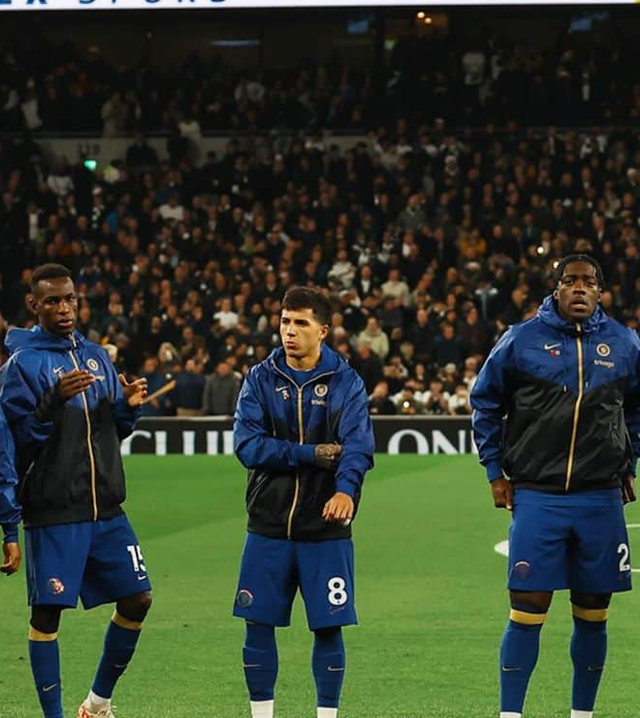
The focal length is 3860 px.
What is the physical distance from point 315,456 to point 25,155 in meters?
55.1

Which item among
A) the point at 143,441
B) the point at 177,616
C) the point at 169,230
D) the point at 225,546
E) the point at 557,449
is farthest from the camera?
the point at 169,230

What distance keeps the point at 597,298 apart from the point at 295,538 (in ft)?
5.46

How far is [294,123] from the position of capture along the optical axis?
235ft

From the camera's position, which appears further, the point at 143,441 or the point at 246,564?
the point at 143,441

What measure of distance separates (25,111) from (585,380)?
186ft

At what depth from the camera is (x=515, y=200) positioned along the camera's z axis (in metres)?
64.2

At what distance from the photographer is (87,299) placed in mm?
61505

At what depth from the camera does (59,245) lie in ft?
212

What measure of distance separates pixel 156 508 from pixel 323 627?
77.0 feet

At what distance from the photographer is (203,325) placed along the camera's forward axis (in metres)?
60.1

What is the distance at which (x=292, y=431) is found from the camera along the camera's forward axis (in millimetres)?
16563

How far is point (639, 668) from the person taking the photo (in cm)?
2122

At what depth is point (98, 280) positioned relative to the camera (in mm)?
62630

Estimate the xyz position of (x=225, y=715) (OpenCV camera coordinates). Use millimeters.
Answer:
(-455, 1707, 18484)

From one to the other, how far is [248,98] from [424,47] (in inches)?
144

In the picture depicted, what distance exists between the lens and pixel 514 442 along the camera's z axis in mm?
16711

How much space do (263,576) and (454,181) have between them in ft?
166

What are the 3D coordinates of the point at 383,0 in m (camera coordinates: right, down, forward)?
(1.08, -6.09, 65.57)

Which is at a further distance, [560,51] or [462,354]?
[560,51]

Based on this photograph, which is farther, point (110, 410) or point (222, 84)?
point (222, 84)

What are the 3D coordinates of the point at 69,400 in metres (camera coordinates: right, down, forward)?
(-1.06, 0.18, 16.34)

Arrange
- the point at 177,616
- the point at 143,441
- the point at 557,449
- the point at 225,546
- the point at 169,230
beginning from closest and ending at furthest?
the point at 557,449 → the point at 177,616 → the point at 225,546 → the point at 143,441 → the point at 169,230
